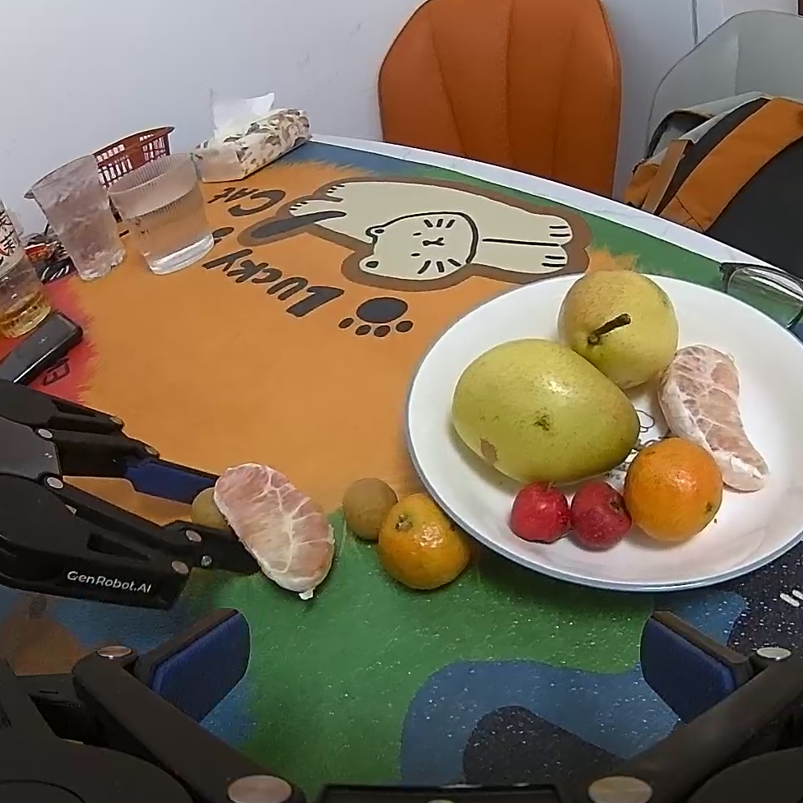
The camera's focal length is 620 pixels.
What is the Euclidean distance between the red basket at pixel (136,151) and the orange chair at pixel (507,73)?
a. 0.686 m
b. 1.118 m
a
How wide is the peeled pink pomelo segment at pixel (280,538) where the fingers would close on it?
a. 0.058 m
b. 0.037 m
b
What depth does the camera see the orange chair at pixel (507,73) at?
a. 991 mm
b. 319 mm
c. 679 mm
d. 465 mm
a
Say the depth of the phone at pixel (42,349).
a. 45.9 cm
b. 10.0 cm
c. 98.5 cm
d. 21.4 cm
a
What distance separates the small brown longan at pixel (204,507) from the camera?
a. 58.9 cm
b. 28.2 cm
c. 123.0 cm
b
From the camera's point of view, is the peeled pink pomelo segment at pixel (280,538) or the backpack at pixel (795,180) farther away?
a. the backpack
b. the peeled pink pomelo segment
a
